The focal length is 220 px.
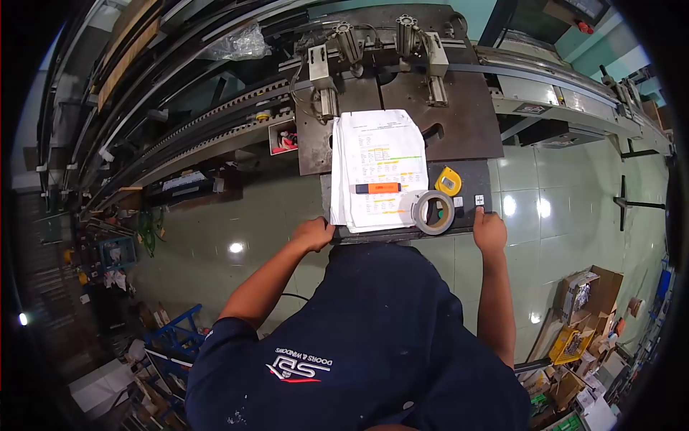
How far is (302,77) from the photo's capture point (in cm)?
59.6

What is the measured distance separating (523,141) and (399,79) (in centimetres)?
100.3

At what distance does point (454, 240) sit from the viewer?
4.615ft

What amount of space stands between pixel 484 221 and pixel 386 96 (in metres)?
0.42

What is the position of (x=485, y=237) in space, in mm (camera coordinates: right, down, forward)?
(330, 48, 446)

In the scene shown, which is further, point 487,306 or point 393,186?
point 393,186

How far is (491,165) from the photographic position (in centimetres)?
130.4

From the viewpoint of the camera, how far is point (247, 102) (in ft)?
2.09

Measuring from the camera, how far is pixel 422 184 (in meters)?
0.54

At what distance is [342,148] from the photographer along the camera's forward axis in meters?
0.57

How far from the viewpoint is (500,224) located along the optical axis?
0.45 meters

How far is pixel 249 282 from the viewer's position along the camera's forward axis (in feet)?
1.34

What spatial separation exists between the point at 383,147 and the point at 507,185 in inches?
52.78

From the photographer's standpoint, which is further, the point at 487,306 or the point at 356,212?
the point at 356,212

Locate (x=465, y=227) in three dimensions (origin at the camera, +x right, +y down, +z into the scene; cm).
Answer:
(33.8, 3.0, 56.1)

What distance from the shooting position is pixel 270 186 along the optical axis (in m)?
1.62

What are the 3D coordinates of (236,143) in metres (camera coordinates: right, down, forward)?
(-0.413, -0.278, 0.730)

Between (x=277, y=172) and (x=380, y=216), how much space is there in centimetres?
121.9

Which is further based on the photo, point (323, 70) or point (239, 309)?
point (323, 70)

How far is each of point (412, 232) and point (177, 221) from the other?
2.47m

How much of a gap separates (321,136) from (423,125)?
0.918 ft
